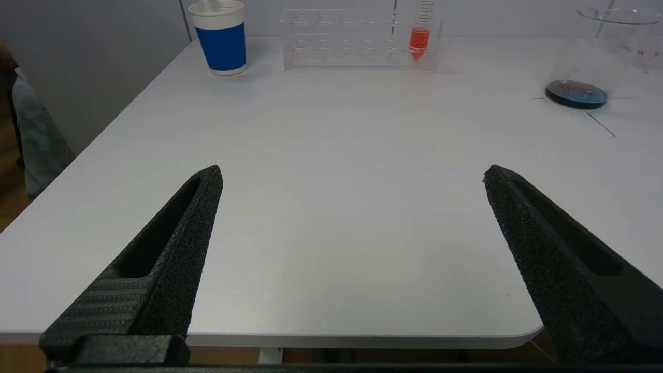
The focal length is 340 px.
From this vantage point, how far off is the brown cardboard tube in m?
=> brown cardboard tube not visible
The point at 629,57 and the red tube: which of them is farther from the lens?
=> red tube
Distance of the point at 434,344 from camera < 0.1 m? Return a boolean.
=> false
Could you work out the distance between the point at 427,233 and the point at 98,60 in m?
=> 0.837
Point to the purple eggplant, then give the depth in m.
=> not in frame
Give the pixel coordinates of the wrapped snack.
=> can't see any wrapped snack
